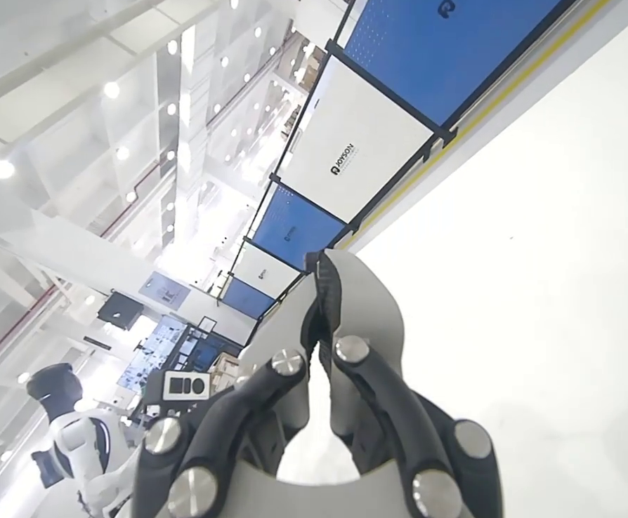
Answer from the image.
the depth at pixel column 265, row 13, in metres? 7.18
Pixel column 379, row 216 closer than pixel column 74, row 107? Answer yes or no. yes
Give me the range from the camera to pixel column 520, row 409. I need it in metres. 0.20
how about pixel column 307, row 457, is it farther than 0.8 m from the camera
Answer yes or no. no
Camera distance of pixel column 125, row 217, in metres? 6.29
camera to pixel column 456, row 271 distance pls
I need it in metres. 0.36
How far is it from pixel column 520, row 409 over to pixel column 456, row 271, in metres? 0.18
